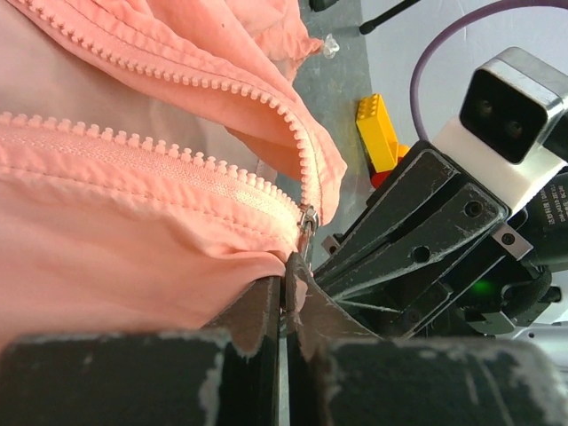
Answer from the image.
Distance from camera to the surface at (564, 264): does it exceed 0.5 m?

no

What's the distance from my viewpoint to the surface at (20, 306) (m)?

0.107 m

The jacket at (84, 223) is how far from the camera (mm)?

112 mm

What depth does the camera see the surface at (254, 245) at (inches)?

5.0 in

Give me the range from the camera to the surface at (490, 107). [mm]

186 mm

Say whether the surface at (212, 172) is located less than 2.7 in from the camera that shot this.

no

